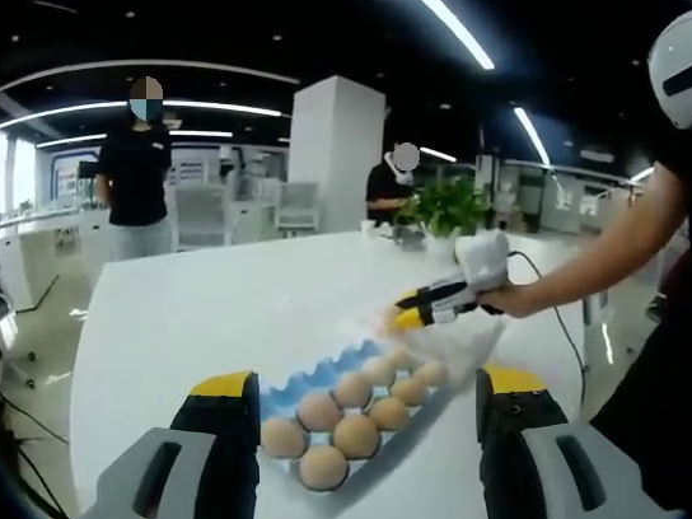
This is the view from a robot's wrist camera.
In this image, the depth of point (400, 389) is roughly 0.9 feet.
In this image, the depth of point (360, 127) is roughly 11.9 feet.
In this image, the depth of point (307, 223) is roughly 10.0 feet.
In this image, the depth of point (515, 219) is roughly 17.2 feet.
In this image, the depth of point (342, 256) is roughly 3.2 feet.
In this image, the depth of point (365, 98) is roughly 11.6 feet.
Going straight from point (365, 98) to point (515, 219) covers 14.0 feet.
